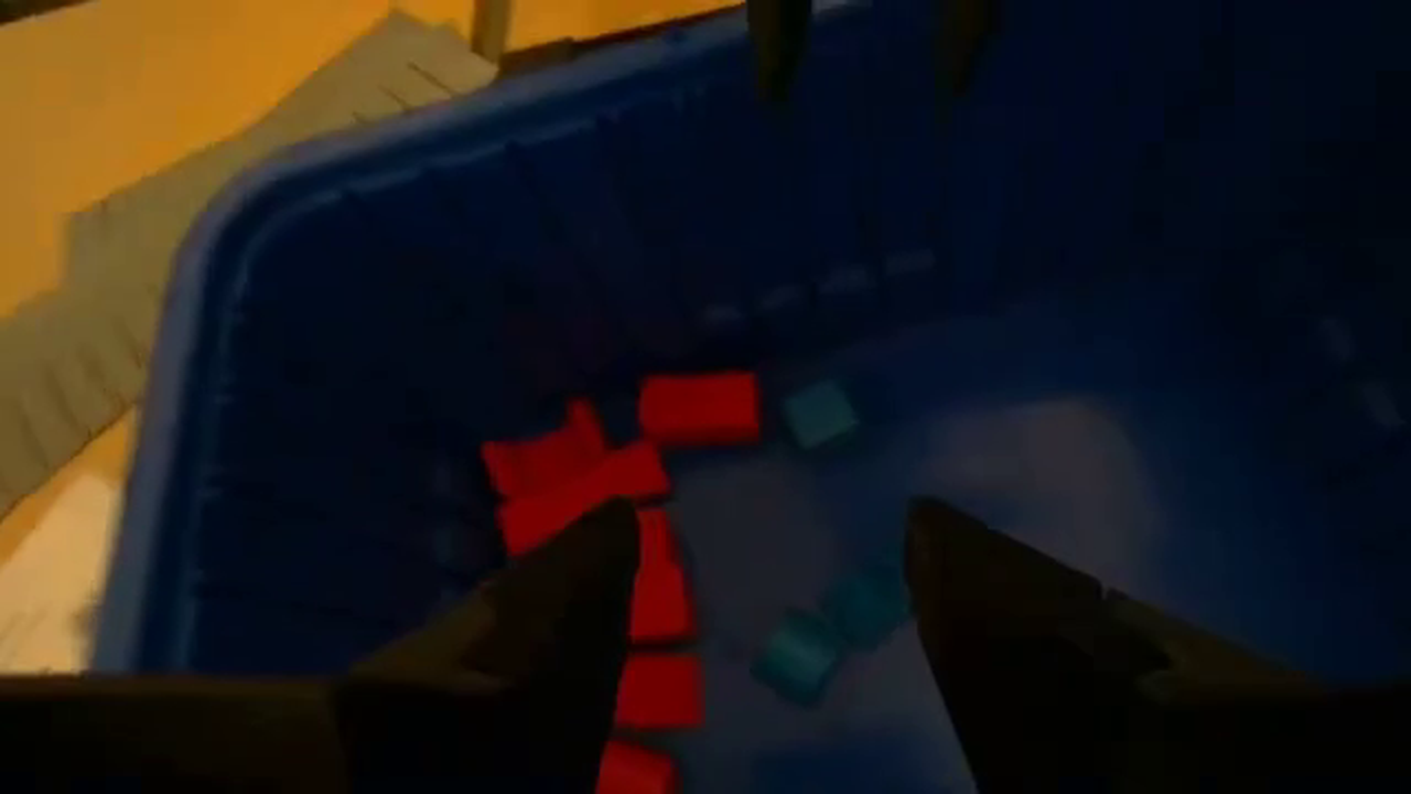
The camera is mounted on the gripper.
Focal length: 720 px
1. Okay, and how long is the red block at x=697, y=409 in cm? Round it. Format: JSON
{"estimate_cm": 6}
2. Planning a pinch grasp on the red block at x=697, y=409: how wide is it in cm? Round it. Format: JSON
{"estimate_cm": 3}
3. Is the breadth of the dim bluish block at x=796, y=662 smaller than 5 cm? Format: JSON
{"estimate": true}
4. How far back from the lens is the dim bluish block at x=796, y=662 in cm? Round it. Format: JSON
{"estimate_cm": 32}
5. Work out how far the blue block at x=865, y=607 is from the camera's viewpoint. Use cm. Round it. Format: JSON
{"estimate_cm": 33}
6. How far away does the red block at x=697, y=409 sit from the point where this was shot in cm? Round it. Format: JSON
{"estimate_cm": 35}
